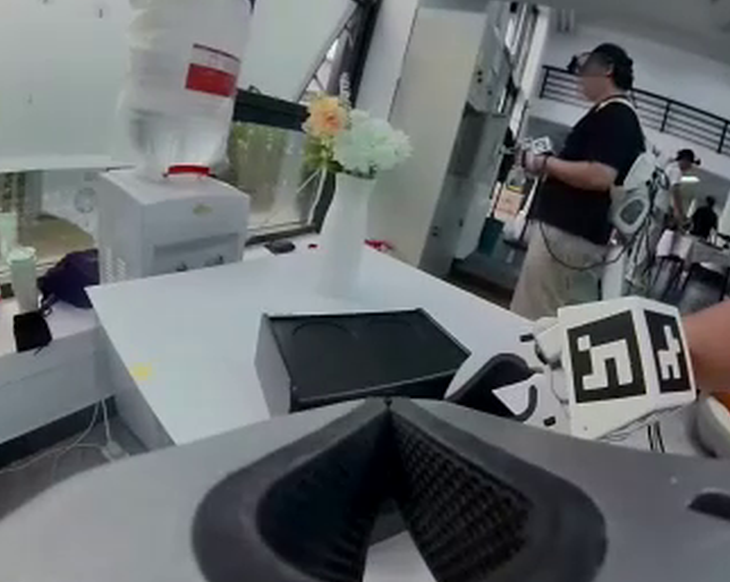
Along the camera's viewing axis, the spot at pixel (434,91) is 1.6m out.
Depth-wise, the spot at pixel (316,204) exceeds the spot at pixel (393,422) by 2.1m.
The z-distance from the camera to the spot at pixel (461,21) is 1.4m.
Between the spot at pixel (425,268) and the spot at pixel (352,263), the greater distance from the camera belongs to the spot at pixel (425,268).
